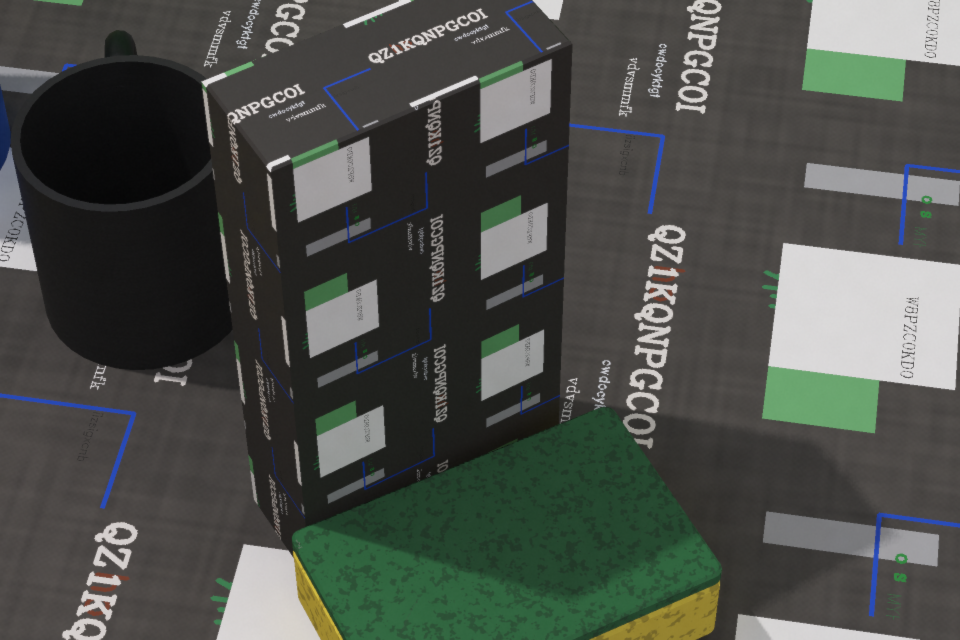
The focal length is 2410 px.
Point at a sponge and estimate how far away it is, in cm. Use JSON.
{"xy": [517, 550], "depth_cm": 71.2}
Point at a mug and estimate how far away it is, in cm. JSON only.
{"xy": [129, 254], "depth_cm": 75.7}
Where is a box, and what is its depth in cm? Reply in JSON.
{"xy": [393, 246], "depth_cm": 65.1}
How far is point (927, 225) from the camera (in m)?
0.841
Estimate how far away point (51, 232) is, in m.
0.759
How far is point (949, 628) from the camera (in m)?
0.734
